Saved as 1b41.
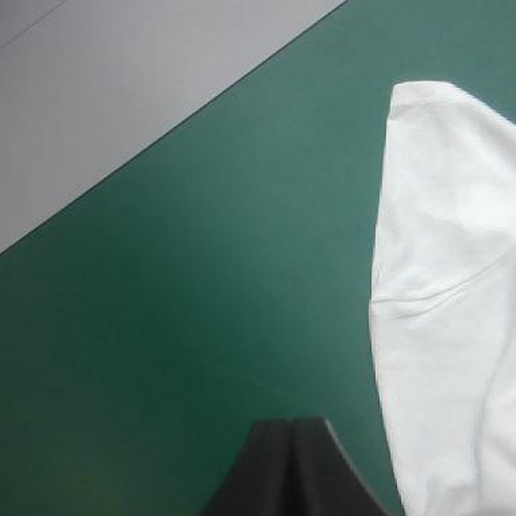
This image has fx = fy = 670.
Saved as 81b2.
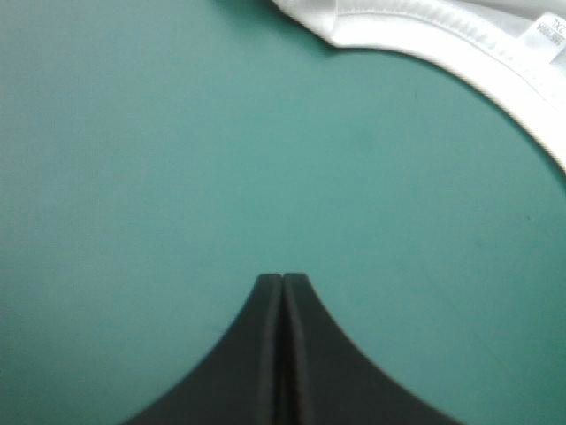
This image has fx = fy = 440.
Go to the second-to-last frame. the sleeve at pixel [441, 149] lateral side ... Right
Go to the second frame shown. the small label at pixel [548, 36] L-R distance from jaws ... Right: 4.2 in
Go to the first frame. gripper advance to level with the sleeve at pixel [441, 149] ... 15.8 in
